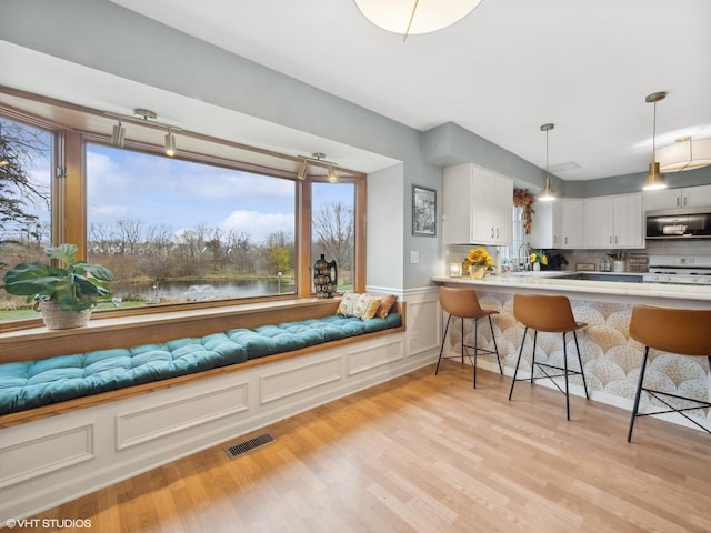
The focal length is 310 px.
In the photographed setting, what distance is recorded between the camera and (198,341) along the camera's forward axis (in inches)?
93.9

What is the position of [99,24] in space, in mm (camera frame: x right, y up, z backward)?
(-1388, 1310, -1656)

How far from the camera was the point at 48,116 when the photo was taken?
2059 millimetres

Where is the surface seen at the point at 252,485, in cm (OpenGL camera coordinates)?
(-57, -122, -170)

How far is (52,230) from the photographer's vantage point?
2152 millimetres

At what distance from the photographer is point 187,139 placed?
2.49 metres

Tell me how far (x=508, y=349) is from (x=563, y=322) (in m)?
0.93

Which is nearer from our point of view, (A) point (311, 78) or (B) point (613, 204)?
(A) point (311, 78)

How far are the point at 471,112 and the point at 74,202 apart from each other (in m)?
3.42

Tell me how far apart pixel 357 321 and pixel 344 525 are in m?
1.78

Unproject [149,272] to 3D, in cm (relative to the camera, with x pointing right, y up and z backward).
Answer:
(-175, -5, -260)

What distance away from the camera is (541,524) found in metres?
1.43

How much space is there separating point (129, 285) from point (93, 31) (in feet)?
5.63

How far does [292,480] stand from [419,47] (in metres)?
2.81

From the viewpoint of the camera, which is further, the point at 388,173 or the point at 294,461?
the point at 388,173

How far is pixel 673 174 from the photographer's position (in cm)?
473

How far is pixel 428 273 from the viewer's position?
3551mm

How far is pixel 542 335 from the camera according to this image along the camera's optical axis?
294 centimetres

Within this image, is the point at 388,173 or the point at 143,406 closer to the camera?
the point at 143,406

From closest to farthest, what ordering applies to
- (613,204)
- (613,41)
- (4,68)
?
(4,68) < (613,41) < (613,204)

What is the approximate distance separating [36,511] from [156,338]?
1084 millimetres

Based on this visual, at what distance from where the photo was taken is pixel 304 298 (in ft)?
11.3

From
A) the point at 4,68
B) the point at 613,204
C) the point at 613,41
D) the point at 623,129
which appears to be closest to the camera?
the point at 4,68
